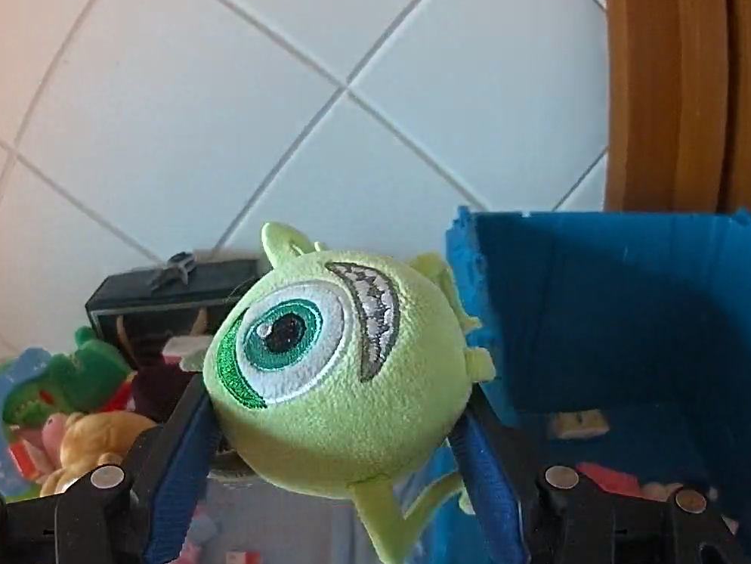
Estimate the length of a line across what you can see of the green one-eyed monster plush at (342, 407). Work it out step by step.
True size ≈ 5.8 cm
Edge pixels: (304, 494), (408, 262)
Size in the image = √((408 - 304)² + (494 - 262)²) = 254 px
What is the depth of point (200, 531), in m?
0.453
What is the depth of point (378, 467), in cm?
9.1
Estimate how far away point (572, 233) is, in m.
0.505
